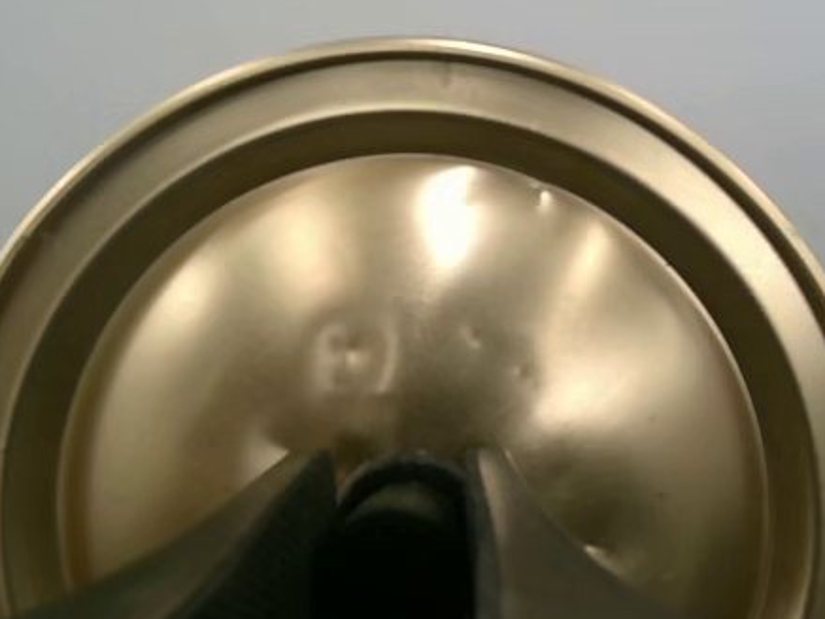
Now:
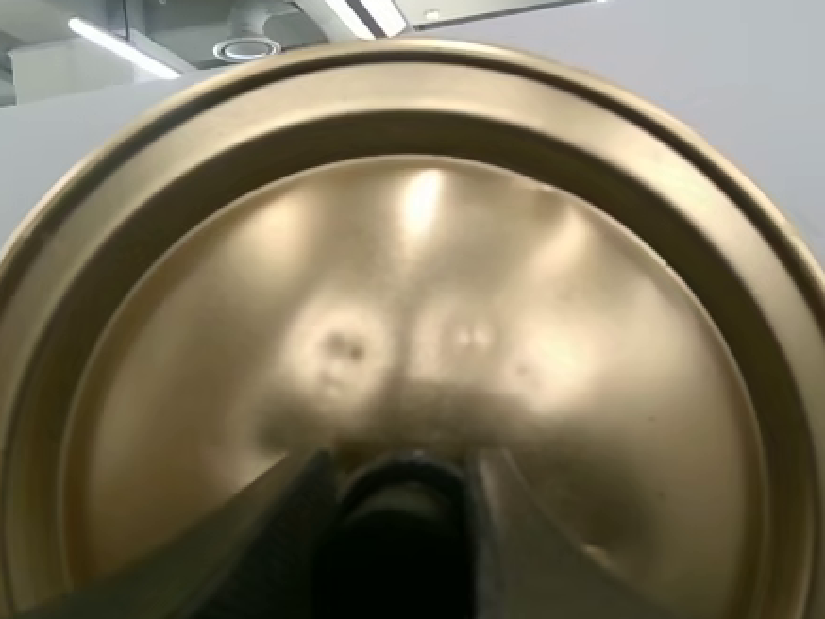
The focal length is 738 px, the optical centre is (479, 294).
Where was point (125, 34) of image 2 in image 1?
out of view
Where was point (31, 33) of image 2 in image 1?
out of view
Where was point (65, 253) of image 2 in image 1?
moved
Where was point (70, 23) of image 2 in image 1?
out of view
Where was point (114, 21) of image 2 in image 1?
out of view
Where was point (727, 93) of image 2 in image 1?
out of view
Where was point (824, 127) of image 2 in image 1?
out of view
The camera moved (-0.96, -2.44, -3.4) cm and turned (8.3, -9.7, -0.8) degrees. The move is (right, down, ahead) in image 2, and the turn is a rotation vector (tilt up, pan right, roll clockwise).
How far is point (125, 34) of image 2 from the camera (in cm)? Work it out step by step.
Match in image 1: out of view, so can't triangulate
Depth ~ 359.0 cm
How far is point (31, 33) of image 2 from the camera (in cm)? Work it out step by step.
Match in image 1: out of view, so can't triangulate
Depth ~ 357.9 cm
